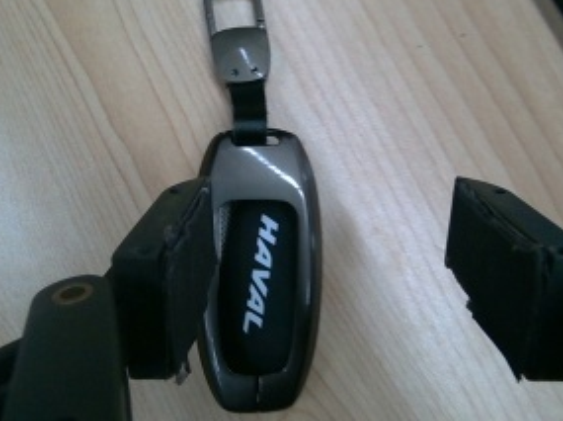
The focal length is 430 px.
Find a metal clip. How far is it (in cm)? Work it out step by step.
Location: (240, 42)
Endpoints: (211, 35), (263, 25)
Size in pixels = sqrt((263 - 211)^2 + (35 - 25)^2) = 53 px
Physical size ≈ 2.0 cm
Depth = focal length * physical size / size in pixels = 430 * 2.0 / 53 = 16.2 cm
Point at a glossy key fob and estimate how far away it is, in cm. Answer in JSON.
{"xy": [257, 338], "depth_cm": 13.2}
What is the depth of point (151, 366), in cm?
7.0
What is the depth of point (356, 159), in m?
0.158
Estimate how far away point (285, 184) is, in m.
0.134
